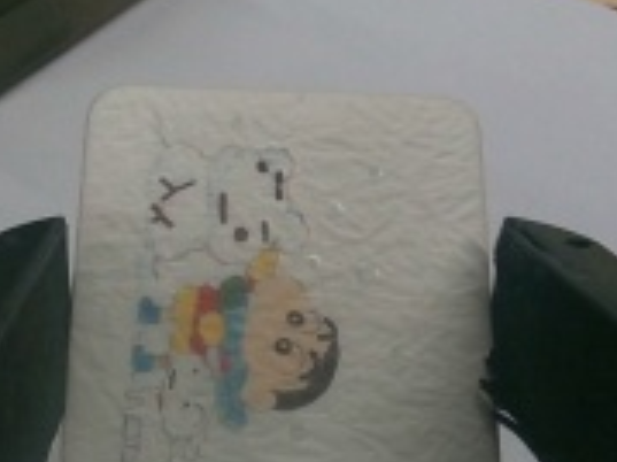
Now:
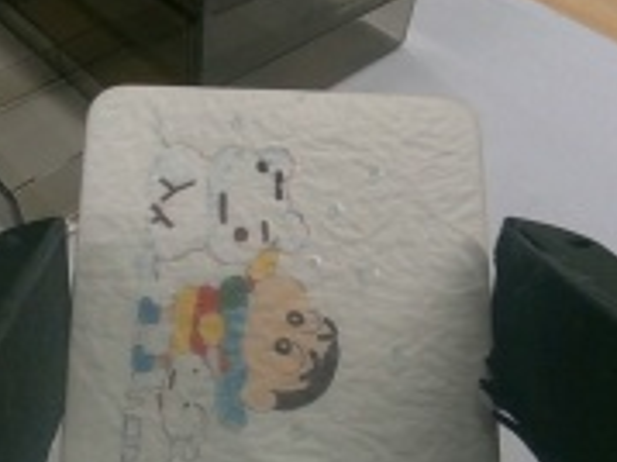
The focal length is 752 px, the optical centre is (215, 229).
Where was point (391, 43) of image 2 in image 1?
out of view
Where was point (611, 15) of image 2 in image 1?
out of view
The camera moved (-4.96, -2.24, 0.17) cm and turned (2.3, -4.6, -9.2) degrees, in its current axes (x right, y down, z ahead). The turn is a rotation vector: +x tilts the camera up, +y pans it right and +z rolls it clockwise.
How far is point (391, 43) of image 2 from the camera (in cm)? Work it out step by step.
Same point in image 1: out of view, so can't triangulate
Estimated depth: about 35.2 cm
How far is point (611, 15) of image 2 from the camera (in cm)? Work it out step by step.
Same point in image 1: out of view, so can't triangulate
Estimated depth: about 41.9 cm
